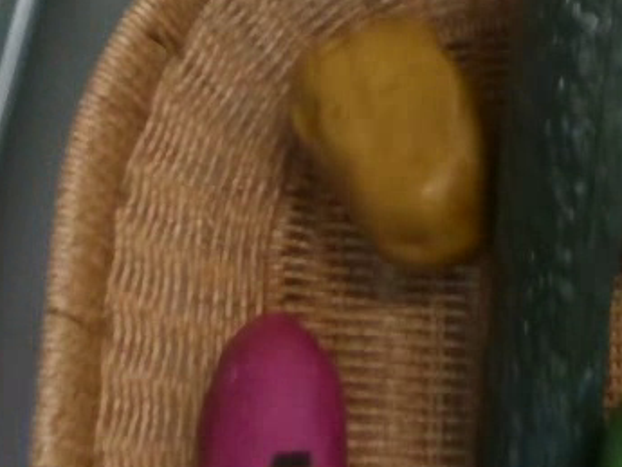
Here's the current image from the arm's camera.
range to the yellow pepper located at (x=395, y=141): 33.0 cm
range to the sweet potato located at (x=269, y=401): 32.6 cm
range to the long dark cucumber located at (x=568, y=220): 29.7 cm
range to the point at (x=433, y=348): 36.2 cm
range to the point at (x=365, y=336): 36.8 cm
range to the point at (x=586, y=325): 29.6 cm
